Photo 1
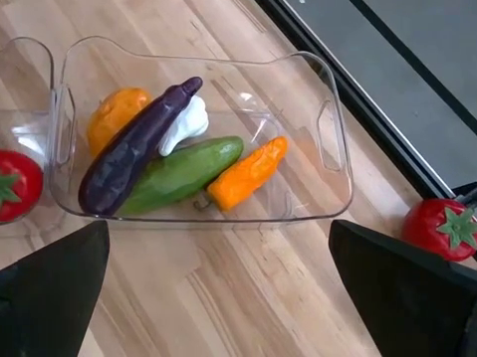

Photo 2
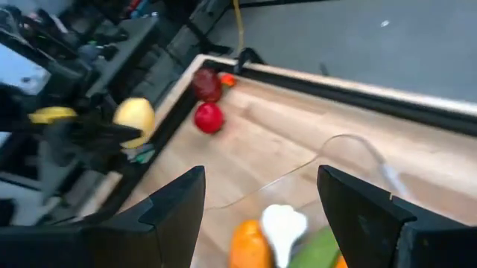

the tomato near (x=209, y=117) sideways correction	left: 3.4 in
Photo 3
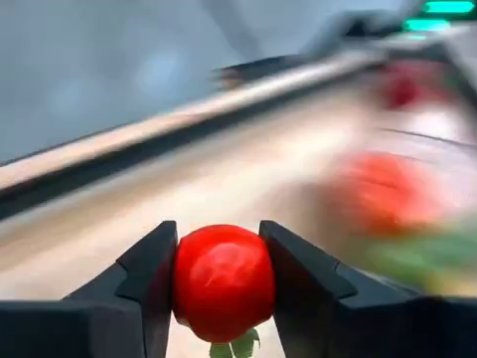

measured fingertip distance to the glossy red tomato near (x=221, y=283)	1.1 in
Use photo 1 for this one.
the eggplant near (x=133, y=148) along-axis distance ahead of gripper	7.4 in
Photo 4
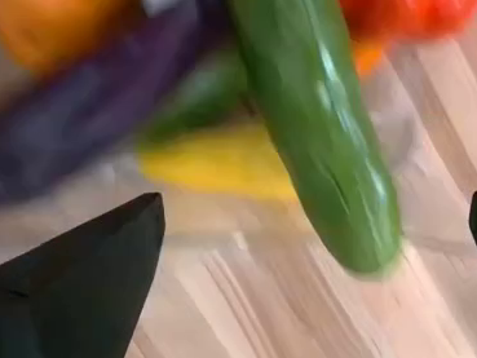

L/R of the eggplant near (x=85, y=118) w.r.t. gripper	left
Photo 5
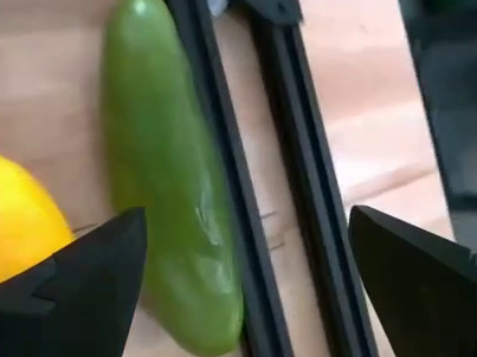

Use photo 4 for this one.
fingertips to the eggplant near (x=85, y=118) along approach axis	2.4 in
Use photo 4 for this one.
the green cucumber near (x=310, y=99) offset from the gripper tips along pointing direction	1.9 in
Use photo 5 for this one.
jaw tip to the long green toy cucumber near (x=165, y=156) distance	2.6 in
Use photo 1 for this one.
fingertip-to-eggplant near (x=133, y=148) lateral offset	left: 2.6 in
